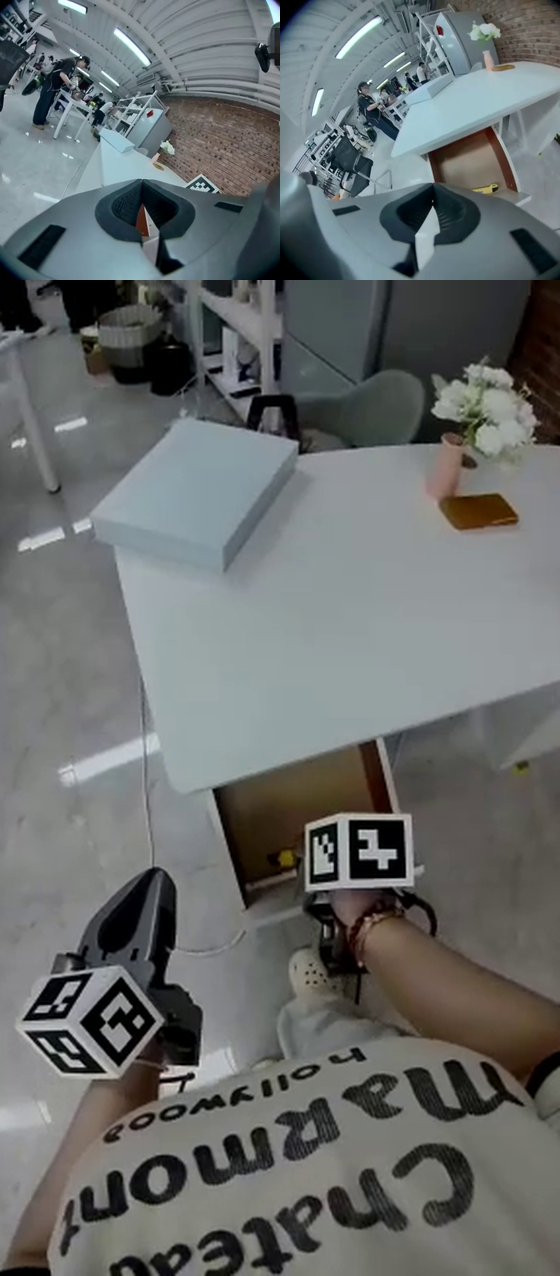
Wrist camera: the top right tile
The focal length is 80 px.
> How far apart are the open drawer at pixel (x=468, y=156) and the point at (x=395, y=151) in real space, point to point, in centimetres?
Taking depth into account, the open drawer at pixel (x=468, y=156) and the point at (x=395, y=151) are 30.9 centimetres apart.
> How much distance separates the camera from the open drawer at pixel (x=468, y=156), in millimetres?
The open drawer at pixel (x=468, y=156) lies at roughly 332 millimetres from the camera.
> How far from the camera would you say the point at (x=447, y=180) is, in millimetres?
The depth of the point at (x=447, y=180) is 340 millimetres.
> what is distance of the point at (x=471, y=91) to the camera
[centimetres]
Relative to the camera, the point at (x=471, y=91) sits at a depth of 24.1 centimetres.
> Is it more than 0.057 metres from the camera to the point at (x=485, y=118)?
Yes.
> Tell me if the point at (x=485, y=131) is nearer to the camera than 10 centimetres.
No.
